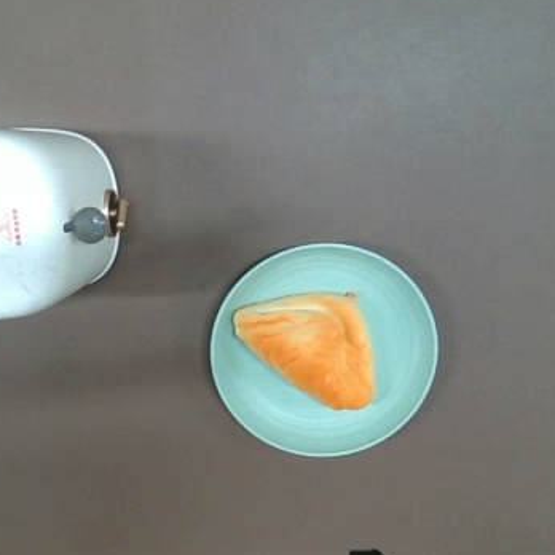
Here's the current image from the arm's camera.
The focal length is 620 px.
<question>Estimate the left/right move needed to align the gripper with the small grey toaster button near column 86, row 227. Answer in cm. Tell me briefly.</question>
<answer>Something like 7.5cm to the left.</answer>
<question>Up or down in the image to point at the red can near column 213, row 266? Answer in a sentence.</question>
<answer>I don't see a red can.</answer>
